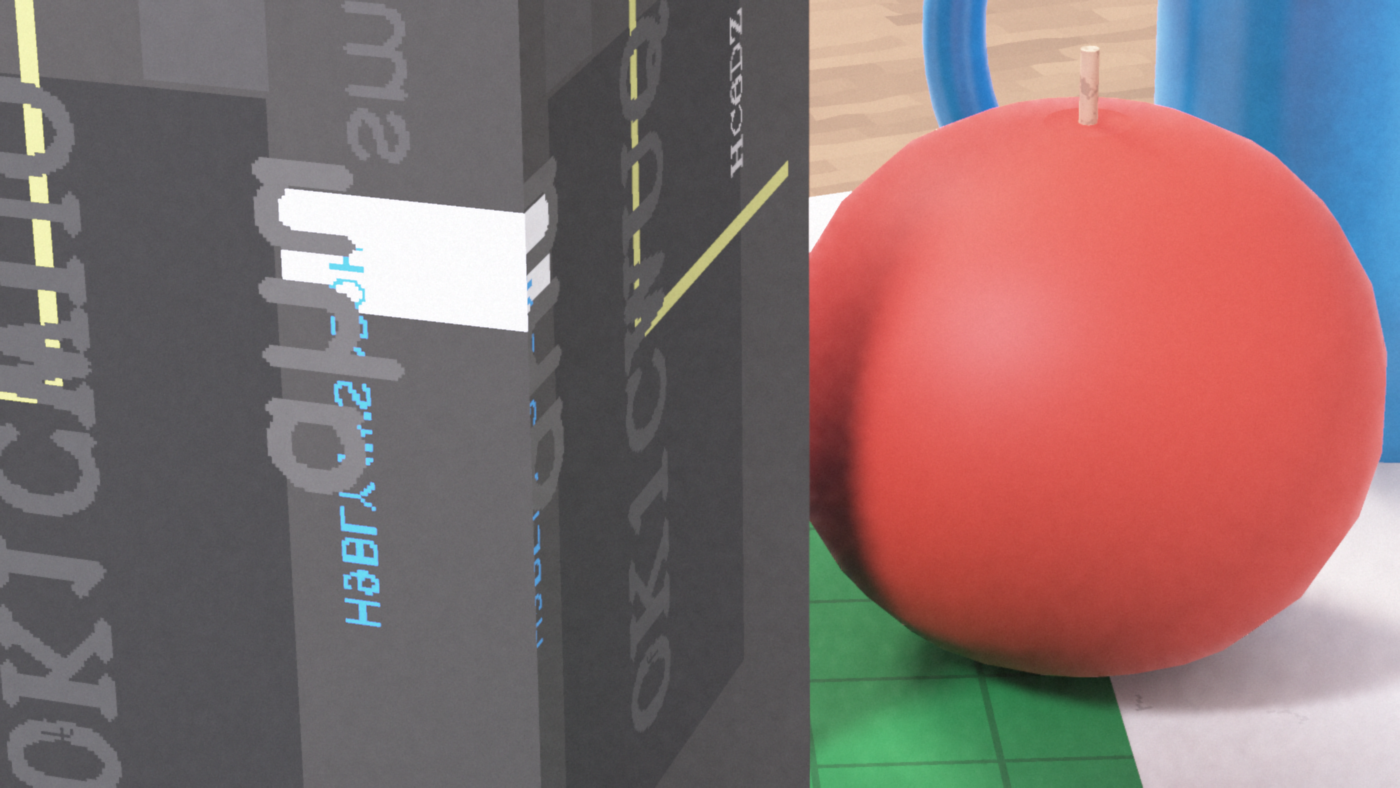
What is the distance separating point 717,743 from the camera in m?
0.34

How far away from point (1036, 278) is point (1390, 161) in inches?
4.24

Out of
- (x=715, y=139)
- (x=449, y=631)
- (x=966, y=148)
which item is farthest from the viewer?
(x=966, y=148)

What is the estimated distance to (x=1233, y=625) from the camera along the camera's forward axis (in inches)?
21.09

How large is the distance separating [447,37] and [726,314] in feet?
0.19

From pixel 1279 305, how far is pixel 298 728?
0.24m

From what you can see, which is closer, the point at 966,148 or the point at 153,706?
the point at 153,706

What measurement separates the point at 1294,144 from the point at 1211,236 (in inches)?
3.64

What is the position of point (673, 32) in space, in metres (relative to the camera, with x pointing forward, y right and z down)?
(0.308, -0.002, -0.027)

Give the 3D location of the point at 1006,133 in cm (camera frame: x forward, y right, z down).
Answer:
(53.9, 4.1, -3.4)

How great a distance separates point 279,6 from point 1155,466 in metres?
0.25

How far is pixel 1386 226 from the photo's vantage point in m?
0.61

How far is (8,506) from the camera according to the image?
0.996 ft

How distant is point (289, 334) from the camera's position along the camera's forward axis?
290mm

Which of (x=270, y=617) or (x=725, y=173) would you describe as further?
(x=725, y=173)

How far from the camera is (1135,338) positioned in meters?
0.51

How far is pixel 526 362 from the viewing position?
285 millimetres

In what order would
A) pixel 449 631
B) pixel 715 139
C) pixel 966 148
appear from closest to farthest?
pixel 449 631, pixel 715 139, pixel 966 148

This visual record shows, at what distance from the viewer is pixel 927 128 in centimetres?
272.9

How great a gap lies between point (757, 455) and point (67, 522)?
66 mm

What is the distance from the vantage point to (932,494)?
1.714ft

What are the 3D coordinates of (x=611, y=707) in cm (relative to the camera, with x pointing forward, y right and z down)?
(31.2, -0.7, 2.4)

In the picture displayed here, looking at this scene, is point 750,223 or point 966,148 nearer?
point 750,223
